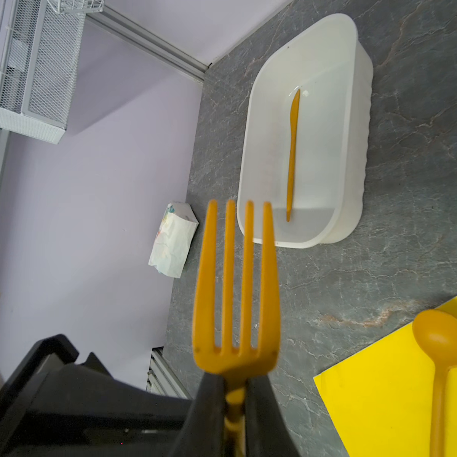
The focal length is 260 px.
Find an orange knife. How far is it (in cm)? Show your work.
Position in the image: (296, 100)
Edge pixels: (287, 221), (295, 93)
Apparent size = sqrt((295 - 287)^2 + (221 - 93)^2) = 128 px
True size: about 18.5 cm
Distance = focal length * true size / apparent size = 260 * 18.5 / 128 = 37.6 cm
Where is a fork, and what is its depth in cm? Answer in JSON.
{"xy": [243, 362], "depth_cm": 7.2}
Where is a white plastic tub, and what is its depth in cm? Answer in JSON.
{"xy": [324, 62], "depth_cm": 34.2}
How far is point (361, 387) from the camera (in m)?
0.263
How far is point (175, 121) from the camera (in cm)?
68.8
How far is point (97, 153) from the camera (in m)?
0.584
